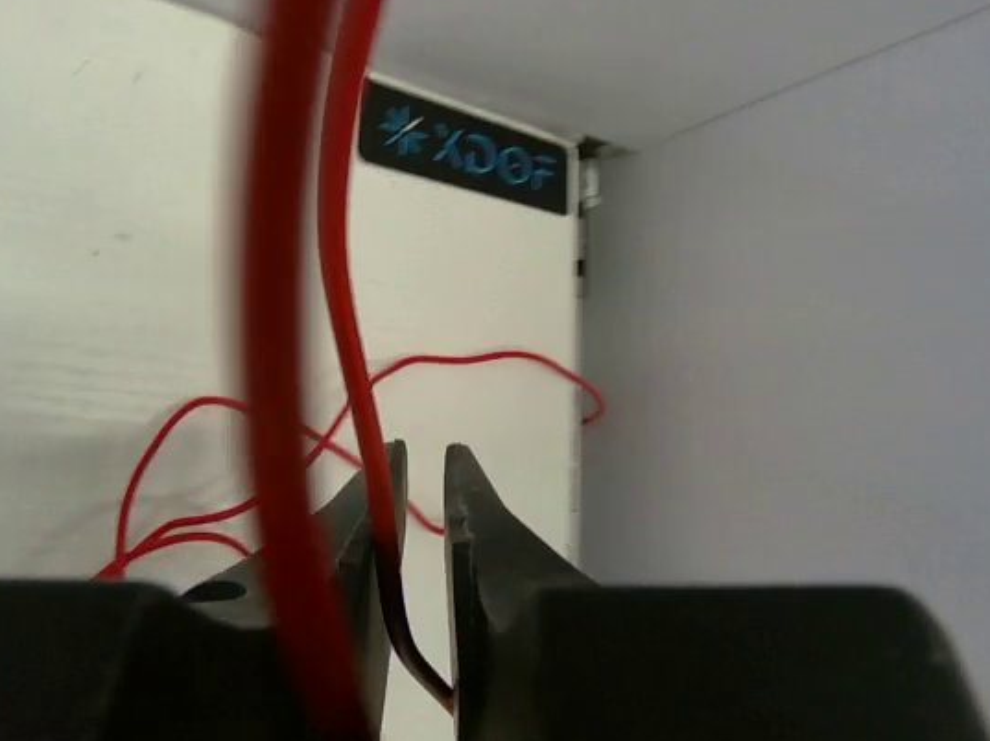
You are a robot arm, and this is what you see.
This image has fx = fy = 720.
Query: Measure how far the dark label seen at [410, 135] is from the gripper's fingertips. Answer in a sentence.
Result: That's about 18.3 cm.
